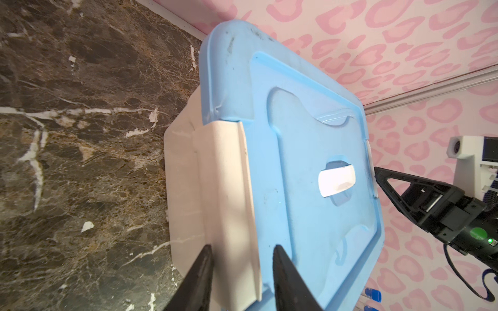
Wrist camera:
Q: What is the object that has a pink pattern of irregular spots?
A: A spotted pink cloth or covering
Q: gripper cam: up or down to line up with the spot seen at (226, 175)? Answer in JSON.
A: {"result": "up"}
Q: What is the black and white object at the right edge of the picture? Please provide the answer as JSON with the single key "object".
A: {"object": "part of a robotic arm or gripper"}
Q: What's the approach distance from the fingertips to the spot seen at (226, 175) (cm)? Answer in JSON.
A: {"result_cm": 2.1}
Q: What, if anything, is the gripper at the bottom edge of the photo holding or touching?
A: Its dark fingers are positioned over a light blue and white box-like object, but it is not clear whether they are touching it.
